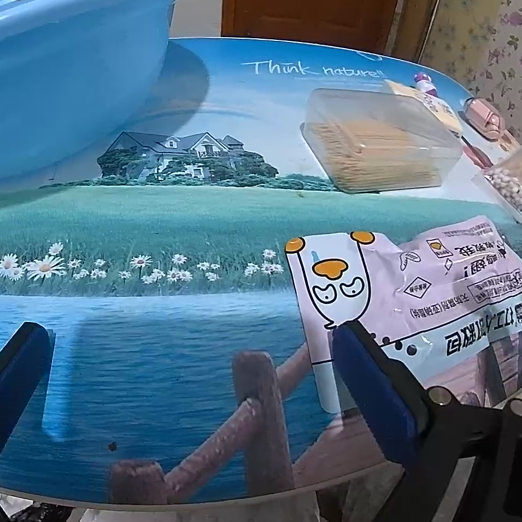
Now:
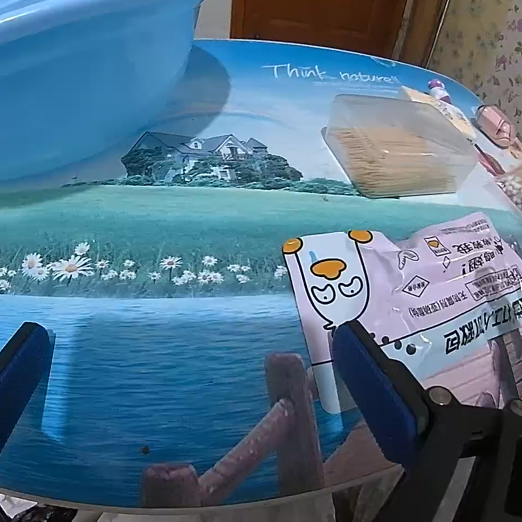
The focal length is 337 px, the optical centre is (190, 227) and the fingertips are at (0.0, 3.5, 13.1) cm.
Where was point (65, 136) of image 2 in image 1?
[39, 139]
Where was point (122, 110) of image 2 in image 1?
[95, 111]
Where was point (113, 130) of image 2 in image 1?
[89, 131]
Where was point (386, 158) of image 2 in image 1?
[364, 152]
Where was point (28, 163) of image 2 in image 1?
[5, 165]
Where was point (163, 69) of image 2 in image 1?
[138, 68]
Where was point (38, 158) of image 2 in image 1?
[14, 161]
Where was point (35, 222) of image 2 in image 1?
[13, 223]
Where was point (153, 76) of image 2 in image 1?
[128, 76]
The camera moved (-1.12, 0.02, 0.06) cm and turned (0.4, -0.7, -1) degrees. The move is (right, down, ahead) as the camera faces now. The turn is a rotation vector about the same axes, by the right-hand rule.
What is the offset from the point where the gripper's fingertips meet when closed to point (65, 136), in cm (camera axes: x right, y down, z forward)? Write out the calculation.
In image 1: (39, 139)
Lens distortion: too large to triangulate
Depth by eye ≈ 14.9 cm
Right of the camera ≈ -6.0 cm
Down from the camera ≈ -4.3 cm
From the fingertips = (right, down, depth) - fingertips = (-6.0, -4.3, 14.9) - (0.0, 3.5, 13.1) = (-6.0, -7.8, 1.8) cm
Between the fingers? no
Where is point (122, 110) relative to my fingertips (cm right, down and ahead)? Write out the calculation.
In image 1: (95, 111)
Lens distortion: too large to triangulate
Depth by eye ≈ 15.8 cm
Right of the camera ≈ -3.4 cm
Down from the camera ≈ -5.8 cm
From the fingertips = (right, down, depth) - fingertips = (-3.4, -5.8, 15.8) - (0.0, 3.5, 13.1) = (-3.4, -9.3, 2.7) cm
Between the fingers? no
